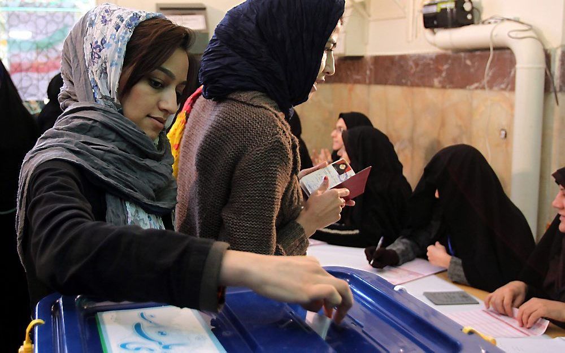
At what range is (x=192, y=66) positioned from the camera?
136 centimetres

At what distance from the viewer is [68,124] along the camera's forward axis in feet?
3.76

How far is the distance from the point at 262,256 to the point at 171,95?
0.63 m

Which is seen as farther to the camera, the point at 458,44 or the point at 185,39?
the point at 458,44

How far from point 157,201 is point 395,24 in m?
3.28

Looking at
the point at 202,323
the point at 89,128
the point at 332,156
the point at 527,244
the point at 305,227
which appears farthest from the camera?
the point at 332,156

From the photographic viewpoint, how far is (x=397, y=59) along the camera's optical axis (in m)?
4.02

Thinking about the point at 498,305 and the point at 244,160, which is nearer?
the point at 244,160

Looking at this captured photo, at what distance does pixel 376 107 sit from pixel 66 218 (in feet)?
12.4

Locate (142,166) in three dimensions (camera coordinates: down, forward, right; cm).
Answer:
(-2, 121, -30)

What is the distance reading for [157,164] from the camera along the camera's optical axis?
1270 mm

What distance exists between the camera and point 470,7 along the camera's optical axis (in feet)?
10.5

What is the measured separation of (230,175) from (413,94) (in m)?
2.83

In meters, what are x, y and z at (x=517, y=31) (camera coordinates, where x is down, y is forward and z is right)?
(-0.72, 2.86, 1.17)

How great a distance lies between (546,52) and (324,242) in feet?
4.69

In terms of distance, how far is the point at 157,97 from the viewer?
48.4 inches

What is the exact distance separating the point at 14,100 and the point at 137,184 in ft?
5.15

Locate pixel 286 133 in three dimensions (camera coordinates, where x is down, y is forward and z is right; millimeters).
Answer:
(-96, 1264, 8)

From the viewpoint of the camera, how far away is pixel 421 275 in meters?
2.47

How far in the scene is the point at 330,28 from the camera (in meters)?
1.44

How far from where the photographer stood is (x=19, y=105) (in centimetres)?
247

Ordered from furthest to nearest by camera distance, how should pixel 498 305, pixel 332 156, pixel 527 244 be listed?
pixel 332 156, pixel 527 244, pixel 498 305

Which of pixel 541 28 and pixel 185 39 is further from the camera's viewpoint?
pixel 541 28
